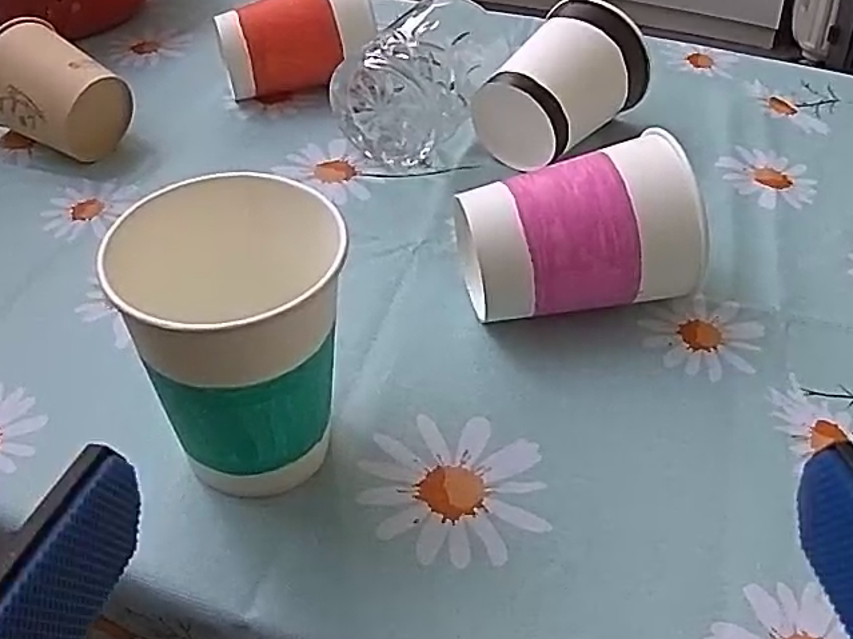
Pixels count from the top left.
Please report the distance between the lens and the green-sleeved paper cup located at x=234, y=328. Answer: Around 21.2 cm
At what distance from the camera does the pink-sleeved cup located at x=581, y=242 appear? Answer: Around 31.6 cm
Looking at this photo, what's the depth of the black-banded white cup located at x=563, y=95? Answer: Around 42.2 cm
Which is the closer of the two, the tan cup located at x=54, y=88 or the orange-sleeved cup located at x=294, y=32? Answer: The tan cup
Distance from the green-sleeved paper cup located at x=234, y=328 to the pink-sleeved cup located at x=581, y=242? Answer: Around 15.1 cm
